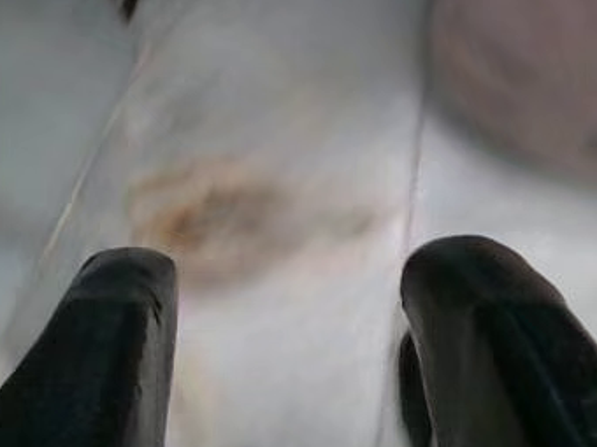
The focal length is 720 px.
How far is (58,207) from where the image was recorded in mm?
700

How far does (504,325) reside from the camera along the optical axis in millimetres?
75

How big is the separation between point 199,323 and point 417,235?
219 mm

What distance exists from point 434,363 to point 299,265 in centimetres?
56.5

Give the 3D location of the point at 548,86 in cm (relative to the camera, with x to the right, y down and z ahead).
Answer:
(16.4, -9.1, 48.2)

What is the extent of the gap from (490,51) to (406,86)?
0.15m

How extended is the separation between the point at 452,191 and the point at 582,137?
5.63 inches

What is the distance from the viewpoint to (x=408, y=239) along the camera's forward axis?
2.151 ft

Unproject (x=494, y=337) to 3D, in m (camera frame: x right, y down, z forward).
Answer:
(0.020, 0.012, 0.074)

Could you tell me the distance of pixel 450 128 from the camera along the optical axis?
65.2 cm

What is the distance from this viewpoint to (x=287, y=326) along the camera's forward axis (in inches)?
26.06

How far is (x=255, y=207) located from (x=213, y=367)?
15.7 cm

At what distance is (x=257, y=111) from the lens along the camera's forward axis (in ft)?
2.17

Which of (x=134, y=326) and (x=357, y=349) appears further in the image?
(x=357, y=349)

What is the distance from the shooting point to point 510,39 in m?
0.47

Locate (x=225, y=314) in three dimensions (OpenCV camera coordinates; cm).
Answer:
(-7.0, 8.5, 66.9)

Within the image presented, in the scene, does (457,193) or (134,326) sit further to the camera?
(457,193)

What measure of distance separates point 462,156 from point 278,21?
8.02 inches

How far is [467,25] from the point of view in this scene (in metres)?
0.51

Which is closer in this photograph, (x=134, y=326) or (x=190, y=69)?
(x=134, y=326)

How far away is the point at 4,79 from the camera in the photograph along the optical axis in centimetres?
73.8
